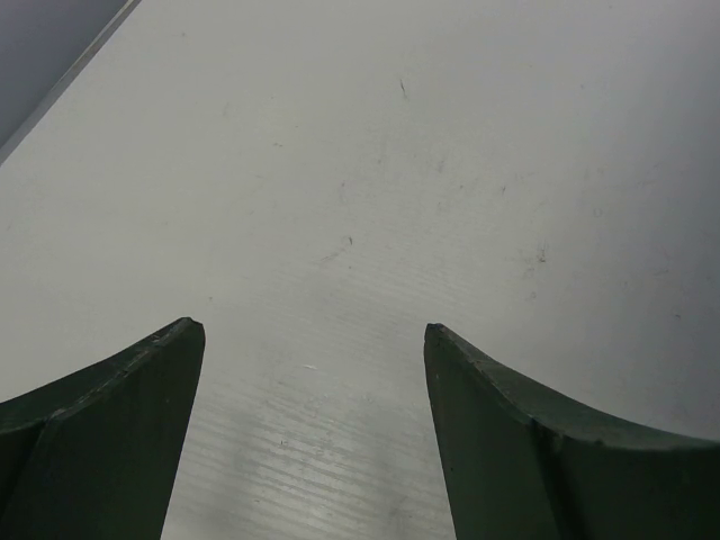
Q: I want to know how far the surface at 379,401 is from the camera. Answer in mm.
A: 209
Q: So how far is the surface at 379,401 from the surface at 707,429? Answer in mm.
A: 140
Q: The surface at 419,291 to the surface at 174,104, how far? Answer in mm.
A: 184
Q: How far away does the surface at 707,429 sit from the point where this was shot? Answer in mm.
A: 215
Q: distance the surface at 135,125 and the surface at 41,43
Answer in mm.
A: 114
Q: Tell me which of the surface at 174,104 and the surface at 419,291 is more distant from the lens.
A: surface at 174,104
